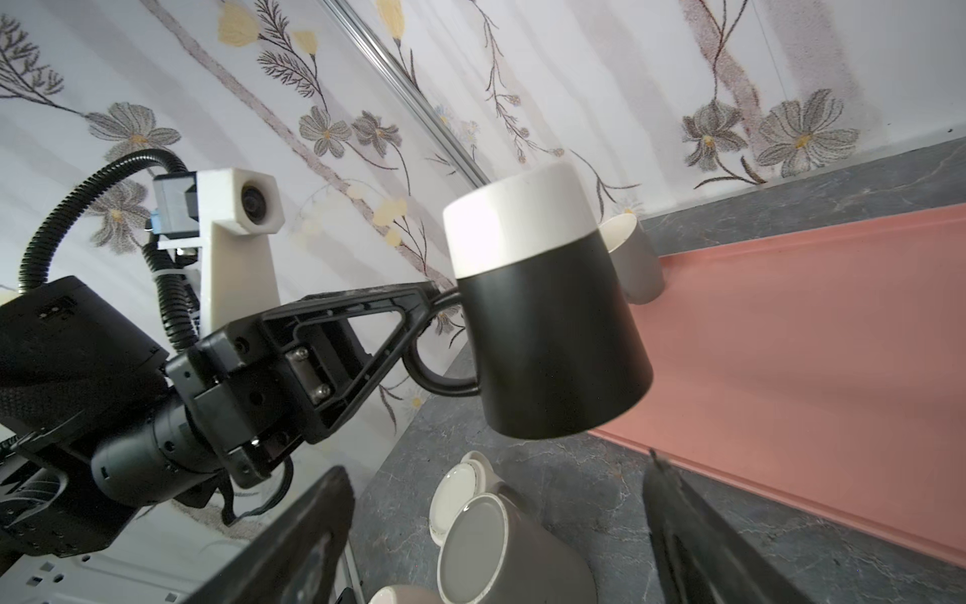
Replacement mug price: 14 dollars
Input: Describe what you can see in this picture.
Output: A black robot arm with a small camera mounted on it holds up a black-and-white mug by its handle, with a pink tray and several pale cups on a dark surface and floral wallpaper behind.
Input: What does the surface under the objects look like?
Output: Dark grey, marble-patterned surface
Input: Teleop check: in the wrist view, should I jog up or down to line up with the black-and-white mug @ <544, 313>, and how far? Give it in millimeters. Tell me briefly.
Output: Just 19 mm up.
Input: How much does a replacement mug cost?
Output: A replacement mug costs 14 dollars.
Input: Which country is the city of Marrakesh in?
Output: Marrakesh is in Morocco.
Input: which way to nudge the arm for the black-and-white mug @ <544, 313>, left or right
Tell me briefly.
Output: I'd say right.
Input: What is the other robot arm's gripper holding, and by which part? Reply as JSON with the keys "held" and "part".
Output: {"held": "mug", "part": "handle"}
